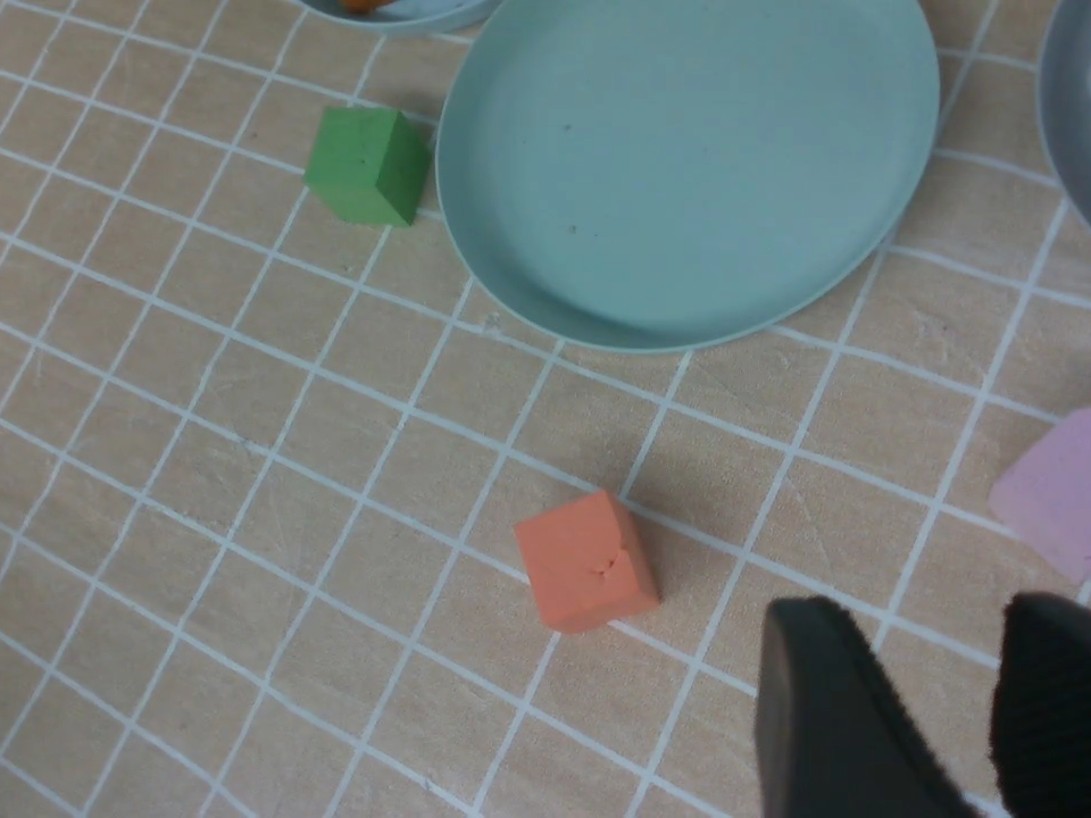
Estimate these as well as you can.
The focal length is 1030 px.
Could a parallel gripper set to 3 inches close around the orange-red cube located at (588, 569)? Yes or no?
Yes
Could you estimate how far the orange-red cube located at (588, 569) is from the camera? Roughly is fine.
Around 0.33 metres.
